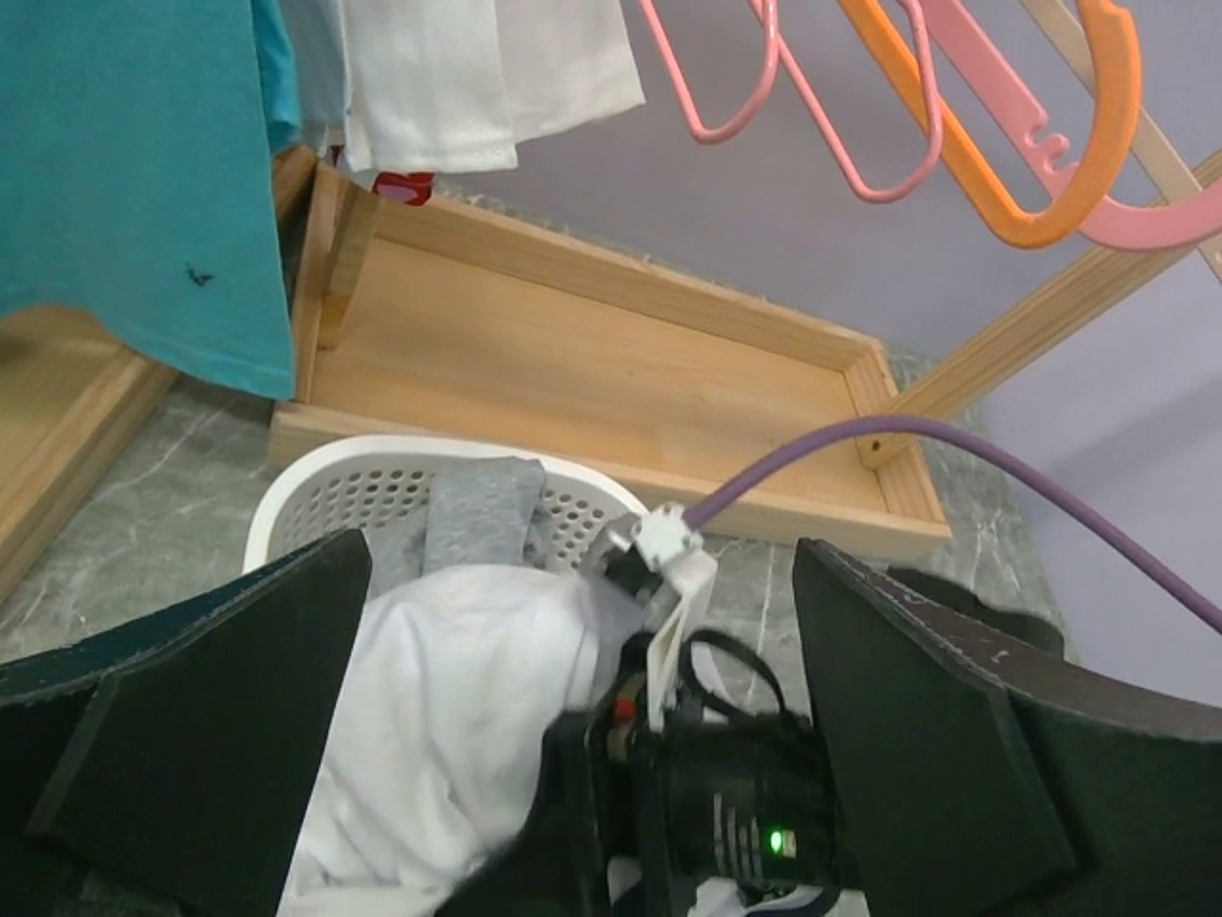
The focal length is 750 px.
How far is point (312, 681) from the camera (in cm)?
12.3
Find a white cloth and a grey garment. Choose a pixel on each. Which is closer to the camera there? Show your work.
White cloth: at (422, 85), depth: about 25.1 cm
Grey garment: at (499, 486), depth: about 41.5 cm
Compare the depths: 25.1 < 41.5
Closer to the camera: white cloth
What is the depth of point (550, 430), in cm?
57.7
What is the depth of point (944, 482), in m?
0.813
